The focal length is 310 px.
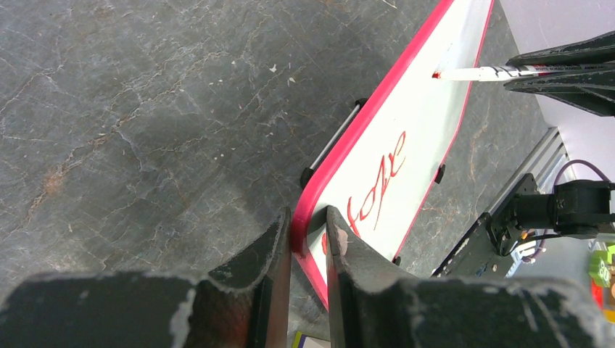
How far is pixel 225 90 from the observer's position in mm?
323

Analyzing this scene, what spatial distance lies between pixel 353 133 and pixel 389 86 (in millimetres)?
35

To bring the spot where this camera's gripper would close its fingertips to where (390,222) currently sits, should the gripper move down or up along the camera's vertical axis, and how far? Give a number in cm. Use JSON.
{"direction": "down", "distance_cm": 2.3}

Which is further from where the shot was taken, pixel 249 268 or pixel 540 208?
pixel 540 208

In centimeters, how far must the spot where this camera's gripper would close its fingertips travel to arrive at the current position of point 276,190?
19.4

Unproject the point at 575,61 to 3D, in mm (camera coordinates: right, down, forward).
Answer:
(171, -74, 201)

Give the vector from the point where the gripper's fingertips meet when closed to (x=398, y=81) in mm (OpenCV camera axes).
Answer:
(47, -67, 14)

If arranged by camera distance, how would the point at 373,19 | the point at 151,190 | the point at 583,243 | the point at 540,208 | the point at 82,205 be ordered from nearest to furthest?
the point at 82,205 → the point at 151,190 → the point at 373,19 → the point at 540,208 → the point at 583,243

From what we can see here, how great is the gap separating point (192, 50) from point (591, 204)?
22.96 inches

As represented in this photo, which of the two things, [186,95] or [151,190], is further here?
[186,95]

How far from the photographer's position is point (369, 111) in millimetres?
151

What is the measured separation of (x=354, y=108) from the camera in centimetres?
41.1

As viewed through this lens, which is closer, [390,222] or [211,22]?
[390,222]

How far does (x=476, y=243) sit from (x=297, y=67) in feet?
1.32

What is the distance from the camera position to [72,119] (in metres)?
0.25

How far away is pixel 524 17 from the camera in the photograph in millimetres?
669

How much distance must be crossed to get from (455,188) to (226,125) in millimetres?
380

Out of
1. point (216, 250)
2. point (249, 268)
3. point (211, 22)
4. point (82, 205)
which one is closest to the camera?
point (249, 268)

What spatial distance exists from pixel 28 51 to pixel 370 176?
0.28 metres

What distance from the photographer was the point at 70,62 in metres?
0.26

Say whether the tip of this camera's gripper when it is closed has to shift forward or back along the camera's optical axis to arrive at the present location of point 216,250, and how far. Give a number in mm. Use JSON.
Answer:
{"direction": "forward", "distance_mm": 151}

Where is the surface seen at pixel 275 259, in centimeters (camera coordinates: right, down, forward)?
(-1.0, 2.3, 8.6)

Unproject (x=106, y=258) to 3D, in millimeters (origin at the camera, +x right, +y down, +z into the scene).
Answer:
(-168, 68, 253)

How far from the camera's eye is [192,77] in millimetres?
306

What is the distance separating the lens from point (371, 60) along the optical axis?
17.31 inches

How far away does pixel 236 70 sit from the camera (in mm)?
331

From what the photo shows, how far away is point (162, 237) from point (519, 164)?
0.66 meters
